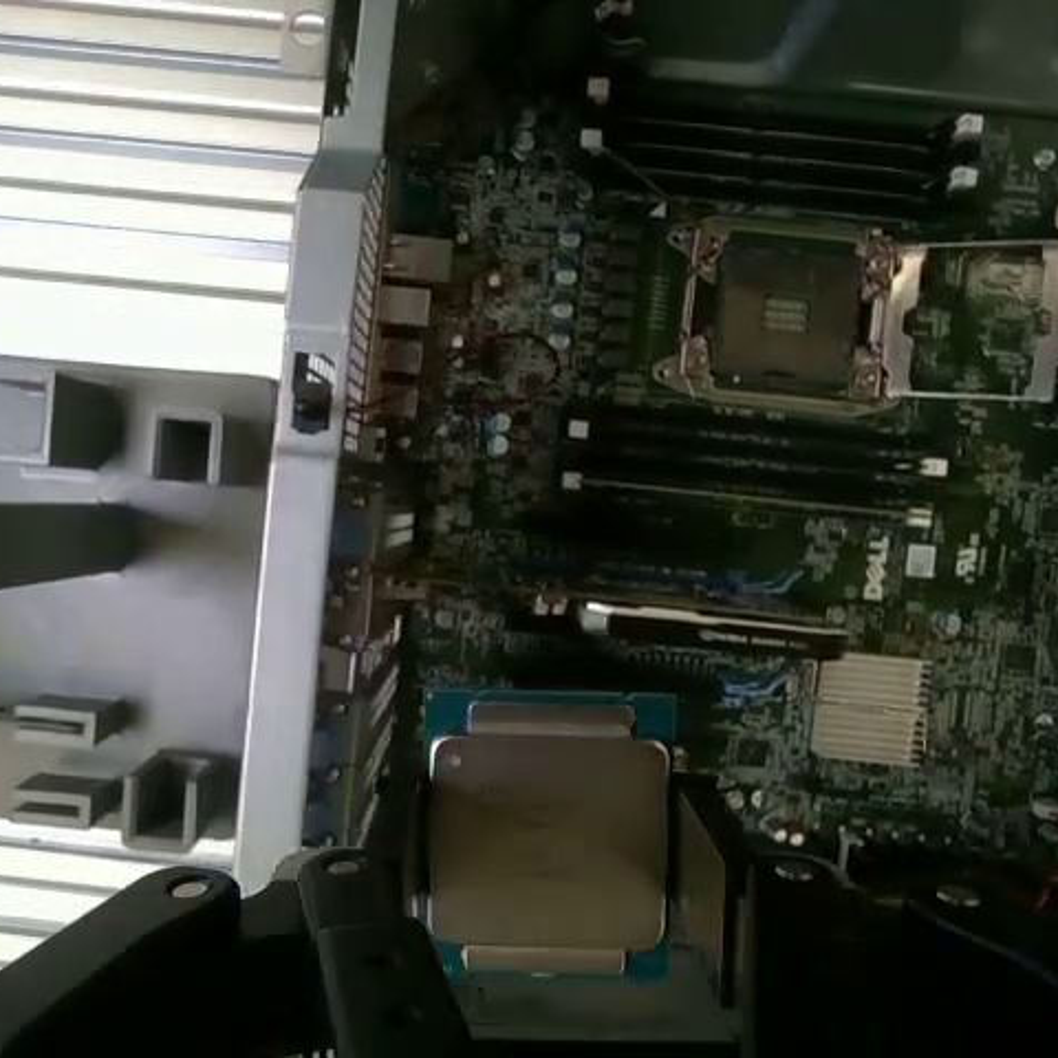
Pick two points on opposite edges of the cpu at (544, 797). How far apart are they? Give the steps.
Actual size ≈ 5.0 cm
Opposite edges: (544, 695), (544, 973)
Size in the image = 973 − 695 = 278 px
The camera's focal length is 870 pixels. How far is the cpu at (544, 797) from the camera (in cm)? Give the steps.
Distance from the camera = focal length × actual size ÷ size in the image = 870 × 5.0 ÷ 278 = 15.6 cm
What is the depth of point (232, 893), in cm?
10.3
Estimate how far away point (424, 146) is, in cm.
35.0
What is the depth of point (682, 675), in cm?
36.4
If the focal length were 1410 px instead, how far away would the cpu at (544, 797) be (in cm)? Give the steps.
Distance from the camera = focal length × actual size ÷ size in the image = 1410 × 5.0 ÷ 278 = 25.4 cm
